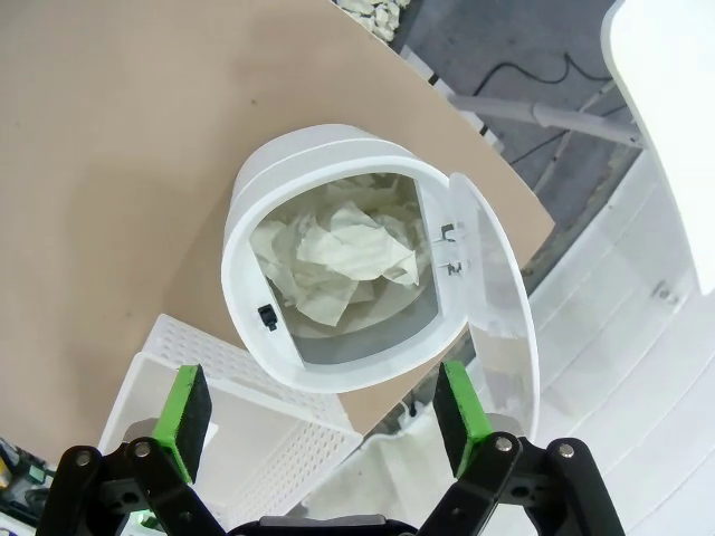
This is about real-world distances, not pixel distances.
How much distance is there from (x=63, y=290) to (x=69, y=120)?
14.8cm

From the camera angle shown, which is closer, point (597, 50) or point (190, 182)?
point (190, 182)

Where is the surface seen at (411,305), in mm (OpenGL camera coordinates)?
(36, -18, -273)

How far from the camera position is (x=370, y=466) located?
1678 millimetres

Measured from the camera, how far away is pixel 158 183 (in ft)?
0.907

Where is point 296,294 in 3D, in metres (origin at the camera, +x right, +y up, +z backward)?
(-0.039, -0.010, -0.256)

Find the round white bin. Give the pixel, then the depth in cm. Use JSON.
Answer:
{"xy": [240, 280], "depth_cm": 18.9}

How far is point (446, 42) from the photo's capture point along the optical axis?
107.7 centimetres

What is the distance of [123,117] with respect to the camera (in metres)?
0.246

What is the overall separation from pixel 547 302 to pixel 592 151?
64.5 centimetres

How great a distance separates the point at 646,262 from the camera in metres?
1.197

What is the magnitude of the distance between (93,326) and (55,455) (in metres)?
0.231

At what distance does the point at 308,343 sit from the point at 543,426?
1.249 m

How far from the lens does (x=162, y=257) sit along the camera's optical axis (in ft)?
0.996

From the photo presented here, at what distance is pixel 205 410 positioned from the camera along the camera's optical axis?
0.417 feet

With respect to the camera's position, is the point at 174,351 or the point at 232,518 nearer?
the point at 174,351

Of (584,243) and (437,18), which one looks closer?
(437,18)

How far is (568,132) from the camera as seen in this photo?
1.328m
